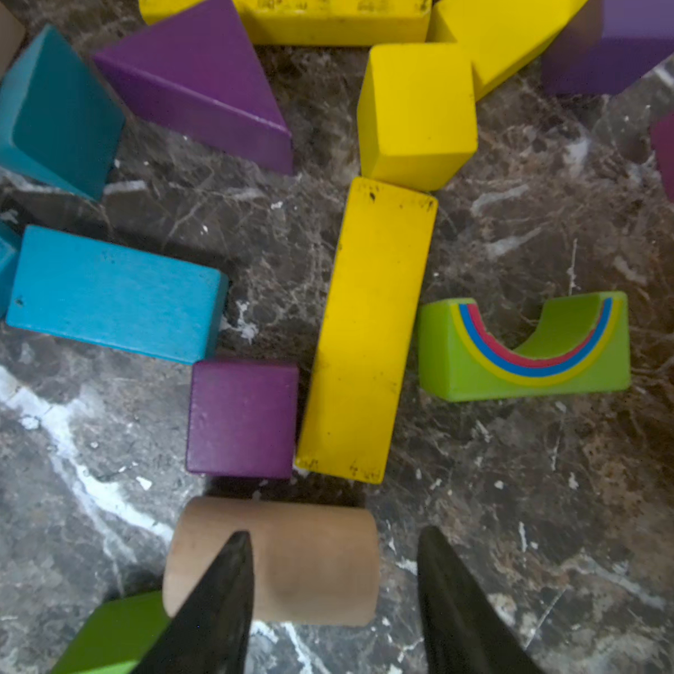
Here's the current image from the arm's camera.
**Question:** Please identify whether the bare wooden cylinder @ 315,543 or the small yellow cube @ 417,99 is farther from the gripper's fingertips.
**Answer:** small yellow cube

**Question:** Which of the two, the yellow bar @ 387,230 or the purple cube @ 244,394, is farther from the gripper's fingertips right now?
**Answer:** yellow bar

